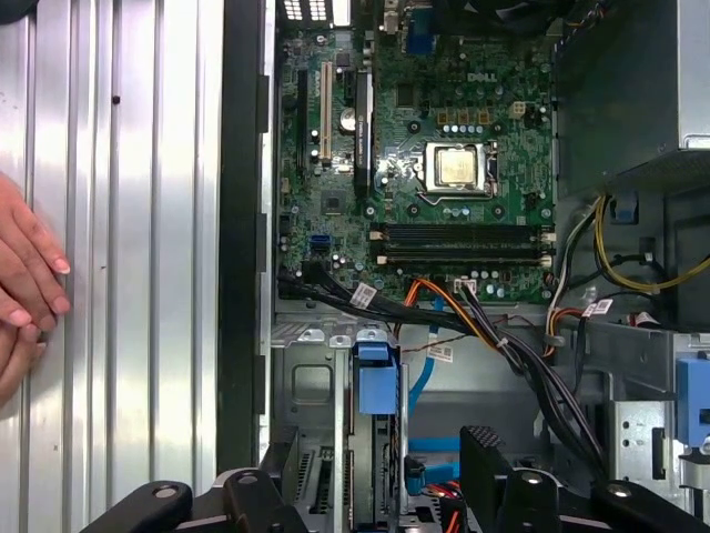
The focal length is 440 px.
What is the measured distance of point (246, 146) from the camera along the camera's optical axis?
0.234 metres

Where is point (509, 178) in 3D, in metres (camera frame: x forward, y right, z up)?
(0.394, 0.141, 0.085)

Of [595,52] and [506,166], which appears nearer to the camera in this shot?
[595,52]

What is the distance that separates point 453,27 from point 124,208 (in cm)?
33.0

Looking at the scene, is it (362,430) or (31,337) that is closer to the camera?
(362,430)

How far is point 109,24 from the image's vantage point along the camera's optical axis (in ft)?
1.368

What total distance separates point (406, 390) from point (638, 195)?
1.001ft

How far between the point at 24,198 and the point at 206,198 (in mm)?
171

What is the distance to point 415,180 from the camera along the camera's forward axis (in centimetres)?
39.3

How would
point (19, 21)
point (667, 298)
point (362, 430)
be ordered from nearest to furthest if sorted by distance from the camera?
point (362, 430), point (667, 298), point (19, 21)

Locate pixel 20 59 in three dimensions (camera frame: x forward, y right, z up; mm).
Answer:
(415, -317, 204)

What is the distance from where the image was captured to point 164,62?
417 millimetres

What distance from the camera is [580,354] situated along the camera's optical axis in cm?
32.2

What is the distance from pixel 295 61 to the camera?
1.295 feet

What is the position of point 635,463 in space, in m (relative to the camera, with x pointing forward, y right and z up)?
(0.243, 0.157, -0.106)

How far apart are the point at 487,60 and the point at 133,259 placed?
0.374 m

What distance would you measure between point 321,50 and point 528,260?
0.867 feet

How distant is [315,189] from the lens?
39.2 cm

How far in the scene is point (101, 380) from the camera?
40.6cm

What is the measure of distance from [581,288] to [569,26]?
222mm

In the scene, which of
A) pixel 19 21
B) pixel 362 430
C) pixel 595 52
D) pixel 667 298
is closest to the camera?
pixel 362 430

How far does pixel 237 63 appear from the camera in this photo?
235mm

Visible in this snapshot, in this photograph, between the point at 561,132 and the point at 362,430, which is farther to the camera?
the point at 561,132
